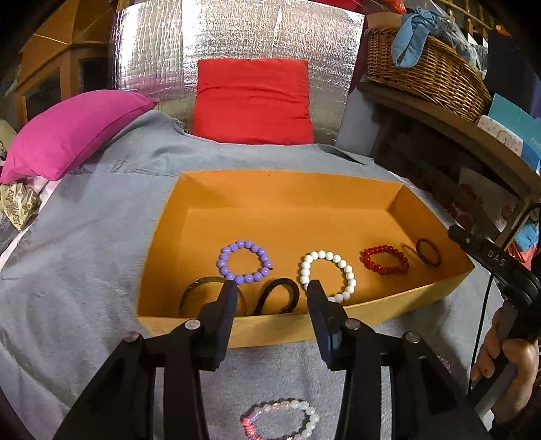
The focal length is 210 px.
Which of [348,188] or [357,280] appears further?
[348,188]

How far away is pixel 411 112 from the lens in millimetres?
466

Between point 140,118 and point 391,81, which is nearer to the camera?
point 140,118

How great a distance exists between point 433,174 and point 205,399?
36.44 inches

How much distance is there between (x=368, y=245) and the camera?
0.266 metres

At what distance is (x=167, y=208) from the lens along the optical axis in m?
0.194

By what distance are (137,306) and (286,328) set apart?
0.339 feet

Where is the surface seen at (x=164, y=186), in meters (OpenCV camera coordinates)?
(-0.187, -0.081, 0.326)

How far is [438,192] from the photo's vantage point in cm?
63.3

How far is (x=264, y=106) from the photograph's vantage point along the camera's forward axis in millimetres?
576

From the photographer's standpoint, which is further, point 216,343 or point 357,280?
point 357,280

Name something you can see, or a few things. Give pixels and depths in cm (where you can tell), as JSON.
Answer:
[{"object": "orange box", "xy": [366, 309], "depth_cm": 13.8}, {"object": "pink-and-white beaded bracelet", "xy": [281, 418]}]

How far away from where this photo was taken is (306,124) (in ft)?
2.037

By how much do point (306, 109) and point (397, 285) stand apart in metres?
0.631

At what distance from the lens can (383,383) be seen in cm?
13.4

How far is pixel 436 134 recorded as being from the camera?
595 mm

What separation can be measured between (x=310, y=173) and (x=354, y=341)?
0.242 metres

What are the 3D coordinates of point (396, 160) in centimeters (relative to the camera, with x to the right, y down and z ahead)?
(60.7, -34.3, 82.7)
